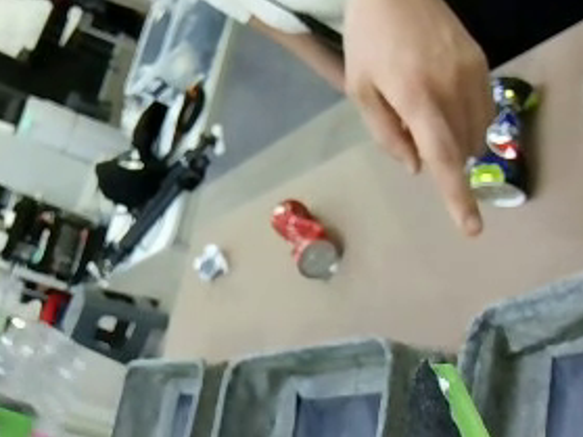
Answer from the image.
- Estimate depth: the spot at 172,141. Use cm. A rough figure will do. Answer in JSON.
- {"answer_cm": 193}
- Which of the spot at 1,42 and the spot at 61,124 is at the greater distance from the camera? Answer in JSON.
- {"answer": "spot at 1,42"}
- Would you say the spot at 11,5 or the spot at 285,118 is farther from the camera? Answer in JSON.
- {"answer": "spot at 11,5"}
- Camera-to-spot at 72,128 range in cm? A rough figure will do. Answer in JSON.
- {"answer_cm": 439}
